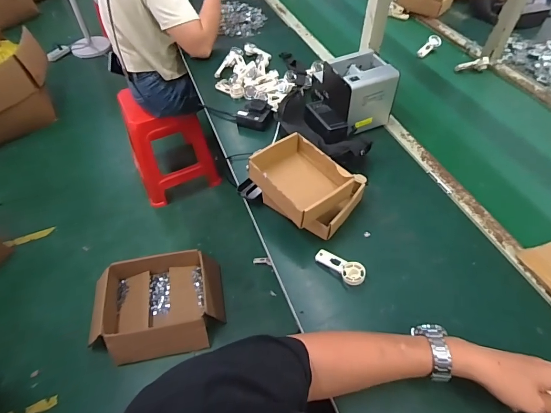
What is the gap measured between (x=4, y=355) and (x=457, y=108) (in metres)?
1.608

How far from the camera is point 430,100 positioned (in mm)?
1017

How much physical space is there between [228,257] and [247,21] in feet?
3.013

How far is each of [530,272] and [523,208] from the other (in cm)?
19.9

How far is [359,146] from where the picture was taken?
753 mm

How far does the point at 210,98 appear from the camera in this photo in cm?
100.3

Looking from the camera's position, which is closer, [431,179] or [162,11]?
[431,179]

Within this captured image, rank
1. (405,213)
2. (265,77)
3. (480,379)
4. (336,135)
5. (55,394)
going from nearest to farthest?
1. (480,379)
2. (405,213)
3. (336,135)
4. (265,77)
5. (55,394)

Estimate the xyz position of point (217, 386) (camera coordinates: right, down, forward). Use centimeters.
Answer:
(-4.6, 14.1, 27.5)

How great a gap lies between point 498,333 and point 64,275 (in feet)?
4.538

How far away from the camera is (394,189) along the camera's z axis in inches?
29.85

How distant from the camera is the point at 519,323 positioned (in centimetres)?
58.4

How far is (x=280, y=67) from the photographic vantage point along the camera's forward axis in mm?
1086

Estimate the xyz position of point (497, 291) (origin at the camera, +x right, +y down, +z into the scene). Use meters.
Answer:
(0.387, 0.147, 0.617)

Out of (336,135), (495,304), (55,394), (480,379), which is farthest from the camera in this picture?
(55,394)

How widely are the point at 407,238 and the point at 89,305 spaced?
1180 millimetres

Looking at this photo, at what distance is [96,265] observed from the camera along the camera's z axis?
1.421m

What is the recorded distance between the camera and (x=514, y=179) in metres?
0.803

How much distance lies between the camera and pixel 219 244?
151.4 cm

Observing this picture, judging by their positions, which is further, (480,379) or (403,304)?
(403,304)

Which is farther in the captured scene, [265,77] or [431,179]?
[265,77]

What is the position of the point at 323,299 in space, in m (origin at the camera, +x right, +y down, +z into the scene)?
(0.085, 0.164, 0.621)

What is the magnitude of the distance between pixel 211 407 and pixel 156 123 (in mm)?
1344
